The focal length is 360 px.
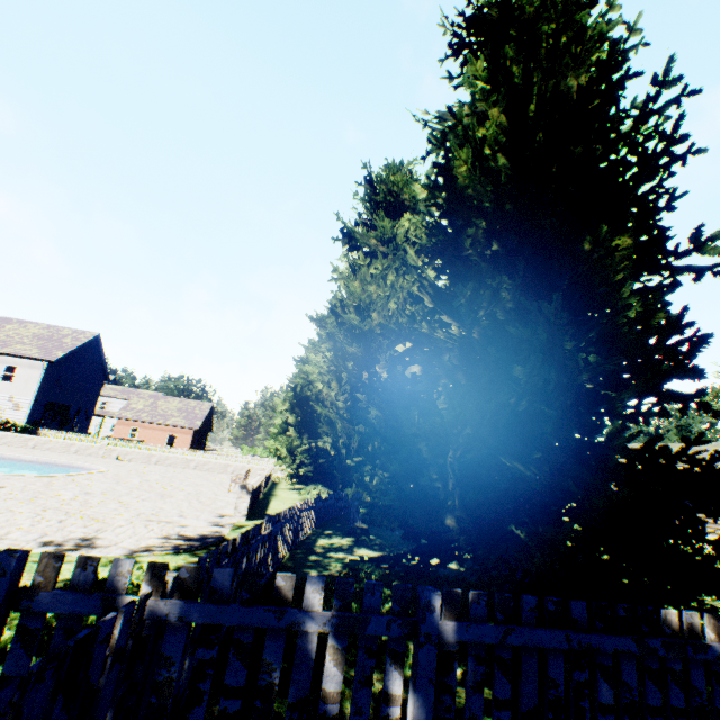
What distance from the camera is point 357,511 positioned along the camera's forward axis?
440 inches

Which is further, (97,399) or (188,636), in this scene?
(97,399)

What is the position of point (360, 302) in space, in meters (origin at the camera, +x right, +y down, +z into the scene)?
(0.02, -1.90, 11.83)

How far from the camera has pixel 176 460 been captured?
80.5 feet

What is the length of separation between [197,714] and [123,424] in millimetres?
57961

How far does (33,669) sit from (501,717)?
9.18 feet

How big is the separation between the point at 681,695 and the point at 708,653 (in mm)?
393

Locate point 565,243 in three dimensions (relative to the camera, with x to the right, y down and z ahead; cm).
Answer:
(276, -156, 483)

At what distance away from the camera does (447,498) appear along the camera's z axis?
398 cm

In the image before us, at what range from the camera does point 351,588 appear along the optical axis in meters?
2.50

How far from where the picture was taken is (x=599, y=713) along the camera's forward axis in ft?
8.57

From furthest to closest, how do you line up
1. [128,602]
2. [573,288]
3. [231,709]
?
[573,288] > [231,709] > [128,602]

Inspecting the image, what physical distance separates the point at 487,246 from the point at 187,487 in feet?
52.0

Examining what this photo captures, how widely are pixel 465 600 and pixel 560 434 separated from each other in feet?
15.8

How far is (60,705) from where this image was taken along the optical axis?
1558 mm

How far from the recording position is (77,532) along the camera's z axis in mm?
7375

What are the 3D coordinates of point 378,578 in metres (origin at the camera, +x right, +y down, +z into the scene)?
(0.37, 4.40, 7.24)

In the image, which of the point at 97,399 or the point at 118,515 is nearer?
the point at 118,515

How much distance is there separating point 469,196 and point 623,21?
4626mm

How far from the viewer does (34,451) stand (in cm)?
2197

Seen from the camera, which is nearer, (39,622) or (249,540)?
(39,622)

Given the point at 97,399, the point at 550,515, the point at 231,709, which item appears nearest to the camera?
the point at 231,709

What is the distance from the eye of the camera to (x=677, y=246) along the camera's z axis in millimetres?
4414
